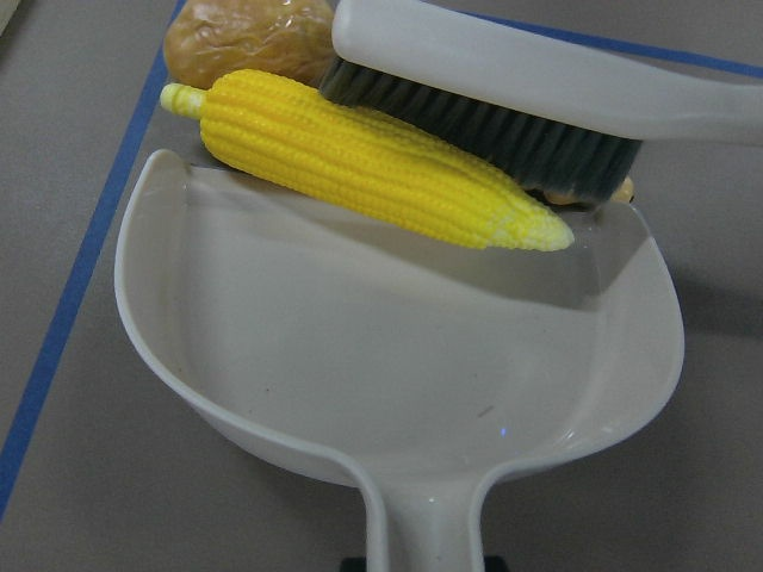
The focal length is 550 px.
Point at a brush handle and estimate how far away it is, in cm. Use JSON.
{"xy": [448, 50], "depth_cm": 20.2}
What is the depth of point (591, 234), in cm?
28.7
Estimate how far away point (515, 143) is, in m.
0.240
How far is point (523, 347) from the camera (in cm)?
26.2
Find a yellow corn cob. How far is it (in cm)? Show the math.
Pixel: (364, 161)
Edges: (165, 88), (571, 236)
Size in pixels = sqrt((571 - 165)^2 + (236 - 88)^2) = 432 px
Actual size ≈ 20.2 cm
Distance = focal length * actual size / size in pixels = 550 * 20.2 / 432 = 25.7 cm
